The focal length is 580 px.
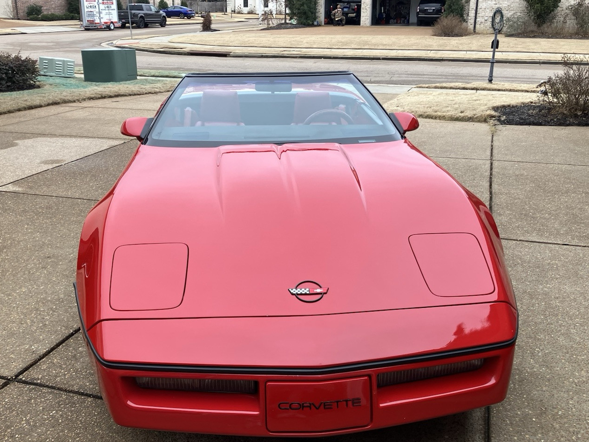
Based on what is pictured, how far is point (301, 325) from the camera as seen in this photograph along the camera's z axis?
6.51 feet

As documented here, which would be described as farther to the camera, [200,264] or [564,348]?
[564,348]

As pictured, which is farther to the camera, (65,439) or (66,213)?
(66,213)

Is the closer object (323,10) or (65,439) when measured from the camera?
(65,439)

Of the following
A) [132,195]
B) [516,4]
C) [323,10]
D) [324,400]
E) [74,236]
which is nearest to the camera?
[324,400]

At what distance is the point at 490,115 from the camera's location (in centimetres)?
964

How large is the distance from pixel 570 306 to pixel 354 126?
168 centimetres

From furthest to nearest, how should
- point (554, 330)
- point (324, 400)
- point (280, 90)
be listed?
point (280, 90)
point (554, 330)
point (324, 400)

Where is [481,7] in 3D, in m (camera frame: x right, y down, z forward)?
(10.90, -12.48, 33.70)

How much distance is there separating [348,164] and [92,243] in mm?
1256

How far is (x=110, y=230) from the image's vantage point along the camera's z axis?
2441 millimetres

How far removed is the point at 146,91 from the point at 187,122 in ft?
32.1

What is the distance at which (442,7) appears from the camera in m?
39.3

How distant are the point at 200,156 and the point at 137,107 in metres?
8.21

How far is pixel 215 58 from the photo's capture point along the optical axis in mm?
21888

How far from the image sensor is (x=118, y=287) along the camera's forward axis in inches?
85.4

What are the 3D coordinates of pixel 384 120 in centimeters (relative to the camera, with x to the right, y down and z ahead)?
(56, -63, 361)

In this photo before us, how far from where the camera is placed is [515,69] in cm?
1810

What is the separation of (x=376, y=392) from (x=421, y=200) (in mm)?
979

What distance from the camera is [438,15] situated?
39.0 meters

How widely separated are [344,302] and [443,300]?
37cm

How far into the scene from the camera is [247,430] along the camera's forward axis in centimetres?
196

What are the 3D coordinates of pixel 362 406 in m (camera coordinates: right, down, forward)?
(0.23, 0.62, 1.93)
